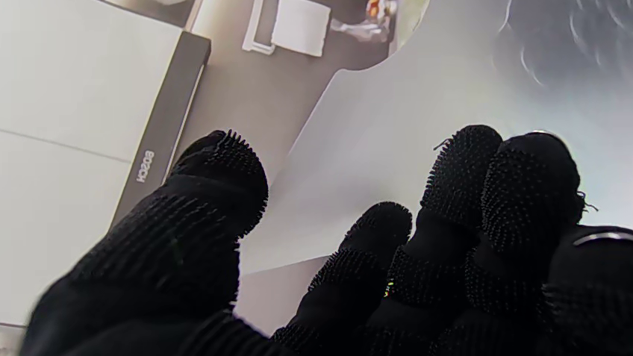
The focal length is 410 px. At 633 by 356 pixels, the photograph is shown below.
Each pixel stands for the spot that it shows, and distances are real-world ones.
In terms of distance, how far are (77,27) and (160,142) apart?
20.2 centimetres

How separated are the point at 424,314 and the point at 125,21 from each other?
0.700 metres

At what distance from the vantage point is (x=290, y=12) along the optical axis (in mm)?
737

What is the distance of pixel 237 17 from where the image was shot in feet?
2.364

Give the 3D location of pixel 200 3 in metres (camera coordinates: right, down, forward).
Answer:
(-0.184, -0.281, 0.704)

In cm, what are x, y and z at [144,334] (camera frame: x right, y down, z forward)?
(-2.3, 2.1, 5.7)

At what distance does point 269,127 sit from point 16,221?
14.05 inches

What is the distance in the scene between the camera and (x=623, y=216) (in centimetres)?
16.5

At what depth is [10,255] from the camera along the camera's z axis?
549 millimetres

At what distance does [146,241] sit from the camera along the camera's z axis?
0.068 metres

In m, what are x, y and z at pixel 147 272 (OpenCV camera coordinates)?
(-0.025, 0.014, 0.065)

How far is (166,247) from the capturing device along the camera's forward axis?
68 mm

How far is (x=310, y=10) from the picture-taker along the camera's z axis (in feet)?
2.441

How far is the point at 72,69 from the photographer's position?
0.627 m

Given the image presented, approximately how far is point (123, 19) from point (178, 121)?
0.173m

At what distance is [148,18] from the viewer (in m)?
0.671
